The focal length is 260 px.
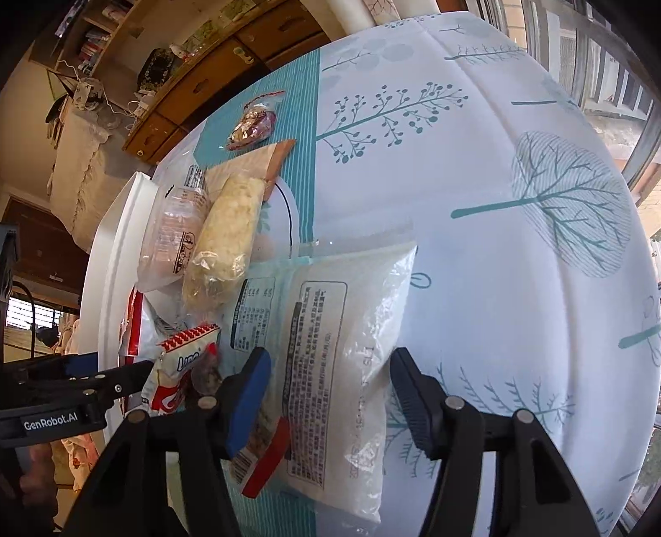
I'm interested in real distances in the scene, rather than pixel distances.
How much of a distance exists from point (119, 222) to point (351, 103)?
230mm

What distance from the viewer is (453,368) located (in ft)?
0.353

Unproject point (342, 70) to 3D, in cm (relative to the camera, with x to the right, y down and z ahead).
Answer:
(1.3, -21.4, 21.6)

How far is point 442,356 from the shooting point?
0.112 m

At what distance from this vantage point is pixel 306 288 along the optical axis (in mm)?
125

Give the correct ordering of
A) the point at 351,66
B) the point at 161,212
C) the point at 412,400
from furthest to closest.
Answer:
the point at 351,66, the point at 161,212, the point at 412,400

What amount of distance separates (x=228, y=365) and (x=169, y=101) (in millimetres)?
1113

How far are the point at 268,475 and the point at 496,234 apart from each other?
182 millimetres

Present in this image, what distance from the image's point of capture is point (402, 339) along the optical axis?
124 millimetres

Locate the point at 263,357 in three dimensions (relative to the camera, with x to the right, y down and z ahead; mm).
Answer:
(-31, 40, 110)

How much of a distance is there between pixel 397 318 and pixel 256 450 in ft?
0.347

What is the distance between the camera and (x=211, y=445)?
0.057 metres

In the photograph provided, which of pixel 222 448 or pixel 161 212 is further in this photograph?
pixel 161 212

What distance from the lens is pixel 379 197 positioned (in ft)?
0.502

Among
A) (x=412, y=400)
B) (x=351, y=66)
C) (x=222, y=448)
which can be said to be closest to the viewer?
(x=222, y=448)

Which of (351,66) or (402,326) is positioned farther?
(351,66)

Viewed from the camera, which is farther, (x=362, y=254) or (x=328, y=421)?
(x=362, y=254)

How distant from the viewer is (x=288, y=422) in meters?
0.107

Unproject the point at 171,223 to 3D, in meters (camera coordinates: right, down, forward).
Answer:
(-0.101, -0.030, 0.139)

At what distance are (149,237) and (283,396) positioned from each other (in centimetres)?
12.3

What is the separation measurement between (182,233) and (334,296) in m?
0.108

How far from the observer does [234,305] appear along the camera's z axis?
14.8 centimetres

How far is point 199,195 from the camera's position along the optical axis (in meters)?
0.158
